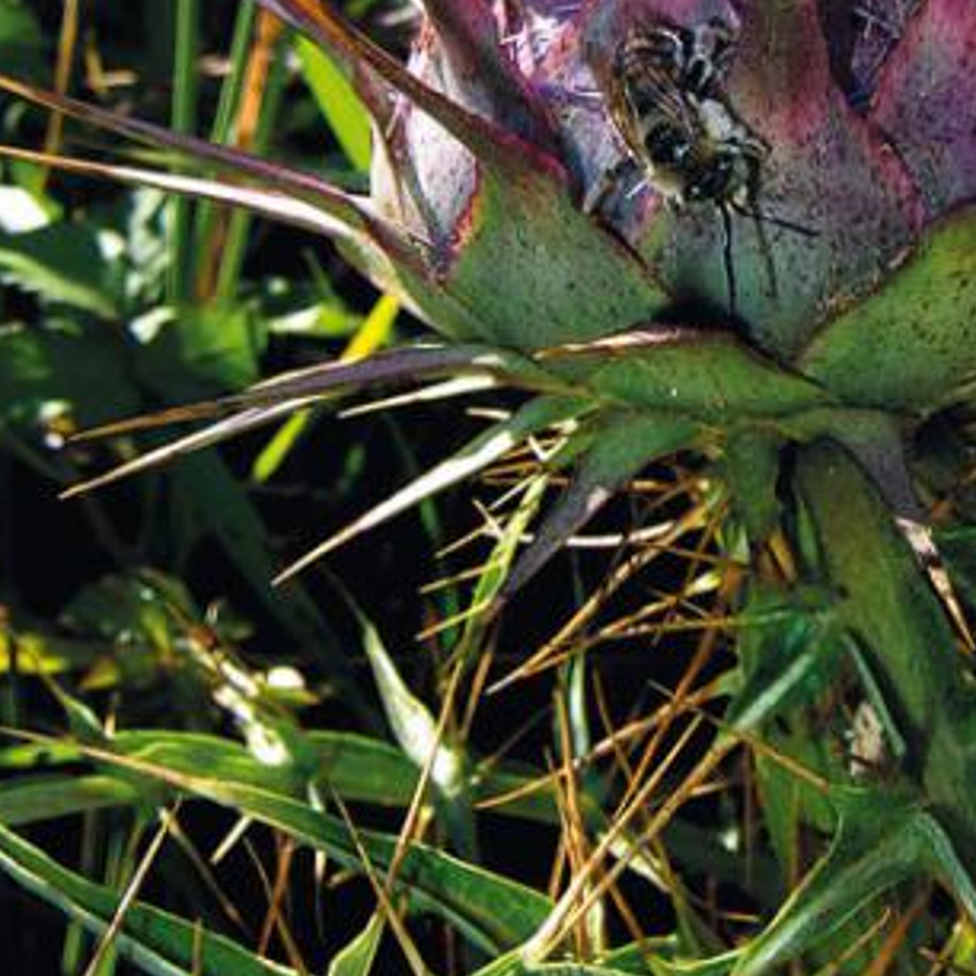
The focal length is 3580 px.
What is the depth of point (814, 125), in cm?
17.0
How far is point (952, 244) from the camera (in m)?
0.167
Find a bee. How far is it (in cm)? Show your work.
Position in the image: (687, 125)
Edges: (642, 27), (738, 307)
Size in pixels = √((738 − 642)² + (307 − 27)²) = 296 px
Physical size ≈ 1.4 cm
Distance from the camera = focal length × physical size ÷ size in pixels = 3580 × 1.4 ÷ 296 = 16.9 cm
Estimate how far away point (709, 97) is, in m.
0.171
